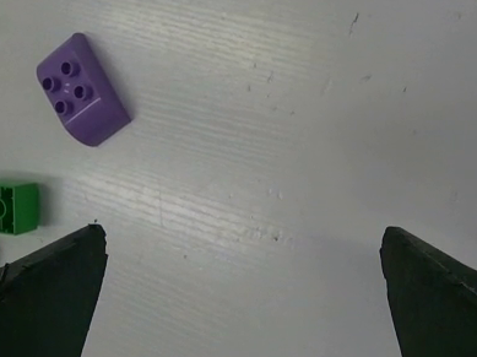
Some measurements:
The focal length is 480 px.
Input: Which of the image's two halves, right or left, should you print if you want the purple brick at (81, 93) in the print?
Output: Left
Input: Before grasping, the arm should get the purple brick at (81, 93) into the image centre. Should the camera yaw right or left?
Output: Left
